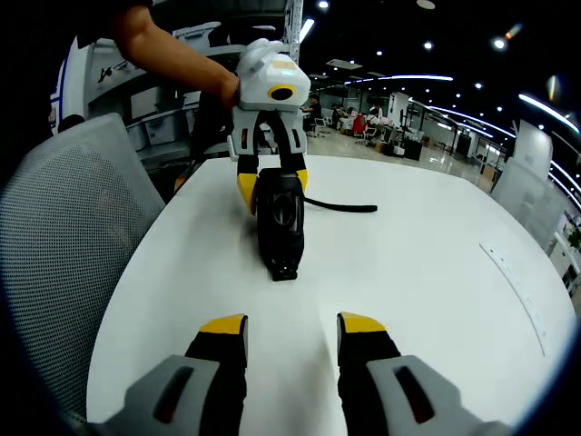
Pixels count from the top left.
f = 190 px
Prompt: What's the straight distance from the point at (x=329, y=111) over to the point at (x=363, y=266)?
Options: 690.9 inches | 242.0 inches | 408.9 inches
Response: 242.0 inches

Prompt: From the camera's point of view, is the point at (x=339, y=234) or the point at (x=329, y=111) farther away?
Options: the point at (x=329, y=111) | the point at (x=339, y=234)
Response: the point at (x=329, y=111)

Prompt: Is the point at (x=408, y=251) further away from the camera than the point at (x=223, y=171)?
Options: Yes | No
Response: No

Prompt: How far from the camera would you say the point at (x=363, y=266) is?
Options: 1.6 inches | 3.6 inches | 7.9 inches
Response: 7.9 inches

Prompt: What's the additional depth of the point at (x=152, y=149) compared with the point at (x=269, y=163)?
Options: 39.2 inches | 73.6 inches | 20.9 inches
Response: 20.9 inches

